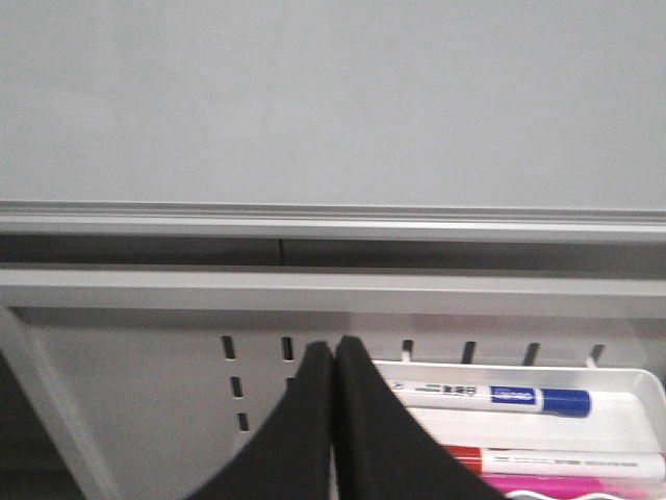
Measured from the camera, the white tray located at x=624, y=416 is 32.3 centimeters away.
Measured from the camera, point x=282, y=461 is 7.0 centimeters away.
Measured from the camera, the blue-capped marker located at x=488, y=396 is 33.6 centimeters away.
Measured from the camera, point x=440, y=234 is 27.5 centimeters away.
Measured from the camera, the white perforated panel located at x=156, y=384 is 39.6 centimeters away.
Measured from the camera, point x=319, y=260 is 31.1 centimeters away.
